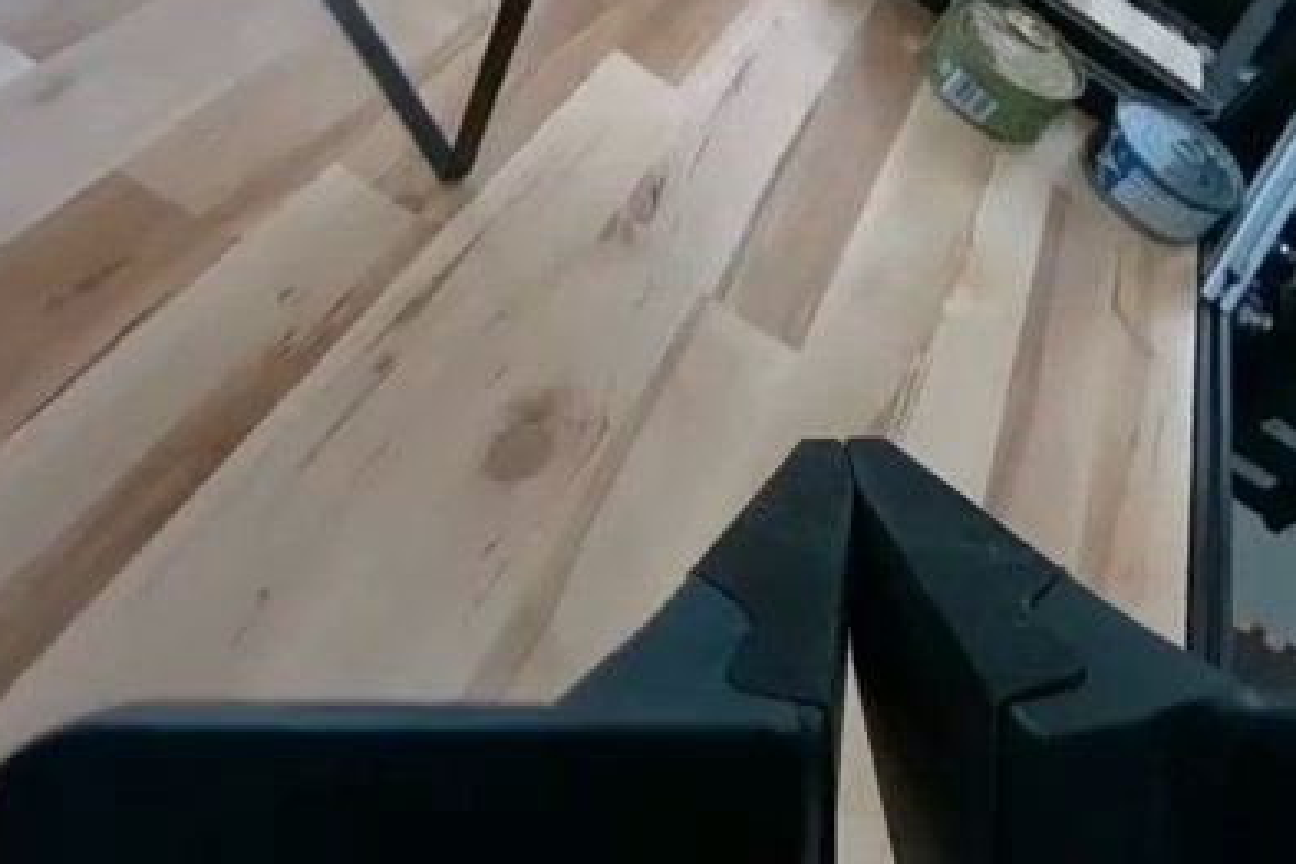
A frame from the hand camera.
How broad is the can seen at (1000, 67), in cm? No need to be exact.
approx. 8 centimetres
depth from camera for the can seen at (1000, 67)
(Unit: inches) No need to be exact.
approx. 22 inches
